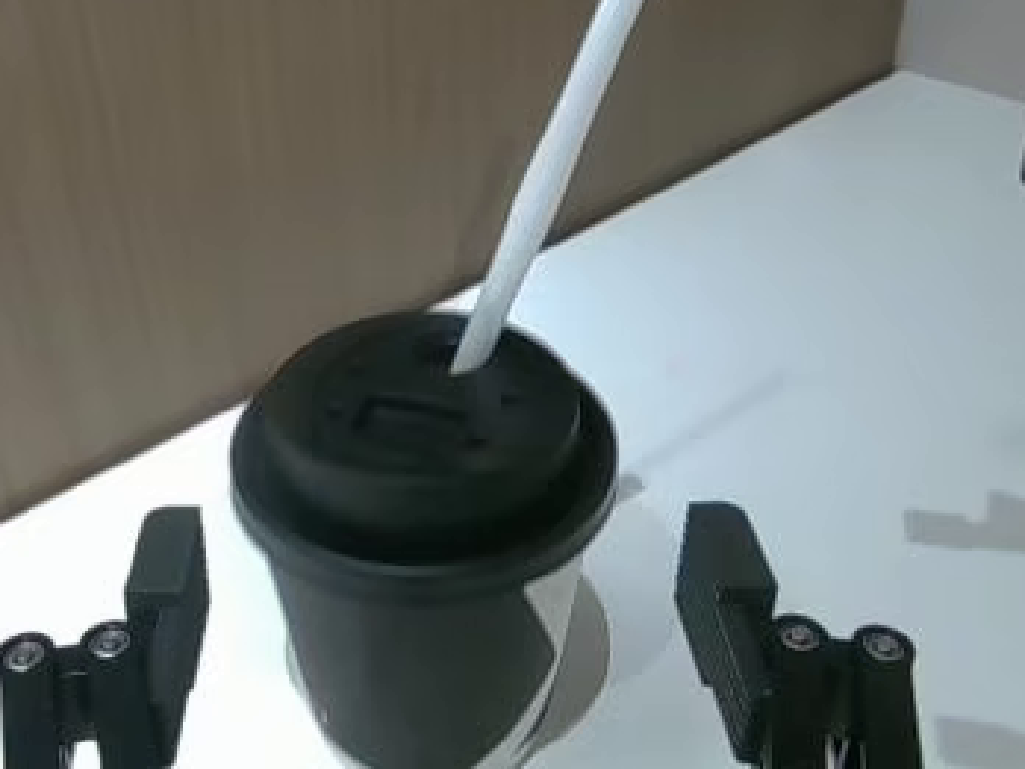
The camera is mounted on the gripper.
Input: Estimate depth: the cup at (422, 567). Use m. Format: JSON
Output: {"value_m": 0.240}
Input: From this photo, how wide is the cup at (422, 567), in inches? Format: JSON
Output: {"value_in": 3.2}
